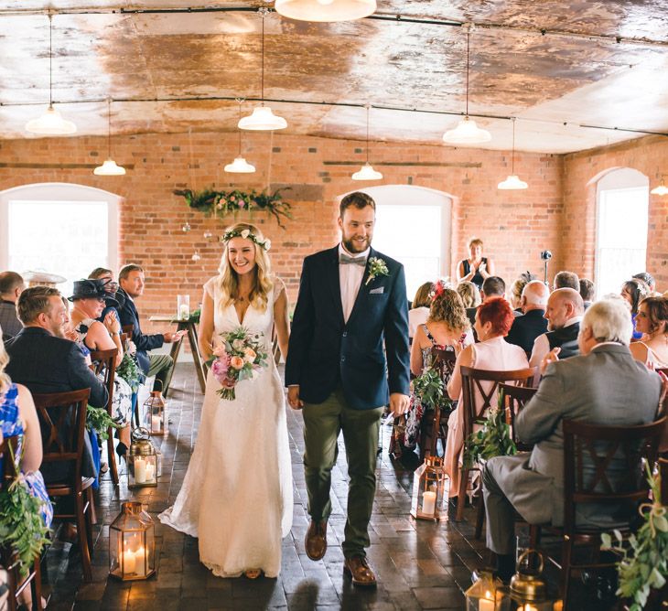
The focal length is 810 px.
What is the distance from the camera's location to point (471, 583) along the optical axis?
3852 millimetres

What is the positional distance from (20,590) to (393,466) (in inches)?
133

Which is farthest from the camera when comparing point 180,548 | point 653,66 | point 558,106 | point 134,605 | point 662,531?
point 558,106

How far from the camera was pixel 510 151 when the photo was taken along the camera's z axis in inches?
490

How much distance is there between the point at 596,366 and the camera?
3.18 m

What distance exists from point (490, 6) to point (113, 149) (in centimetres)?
761

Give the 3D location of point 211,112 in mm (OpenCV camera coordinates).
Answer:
(-1539, -2427, 10258)

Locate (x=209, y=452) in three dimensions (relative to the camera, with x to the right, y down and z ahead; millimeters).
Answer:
(-622, 731, 4055)

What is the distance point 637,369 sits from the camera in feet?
10.6

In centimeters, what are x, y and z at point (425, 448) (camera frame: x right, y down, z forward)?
(66, 102, 581)

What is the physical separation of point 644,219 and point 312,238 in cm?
463

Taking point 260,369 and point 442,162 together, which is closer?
point 260,369

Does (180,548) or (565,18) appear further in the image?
(565,18)

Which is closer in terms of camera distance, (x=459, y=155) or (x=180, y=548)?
(x=180, y=548)

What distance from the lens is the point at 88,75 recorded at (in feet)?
25.4

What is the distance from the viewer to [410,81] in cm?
792

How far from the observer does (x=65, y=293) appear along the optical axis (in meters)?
12.1

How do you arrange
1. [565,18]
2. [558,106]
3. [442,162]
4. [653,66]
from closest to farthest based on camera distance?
[565,18], [653,66], [558,106], [442,162]

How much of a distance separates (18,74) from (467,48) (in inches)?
163

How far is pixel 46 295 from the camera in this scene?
3.90 m

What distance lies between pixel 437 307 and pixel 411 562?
1859 mm

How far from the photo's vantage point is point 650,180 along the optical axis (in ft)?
32.9

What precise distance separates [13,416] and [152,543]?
126 centimetres
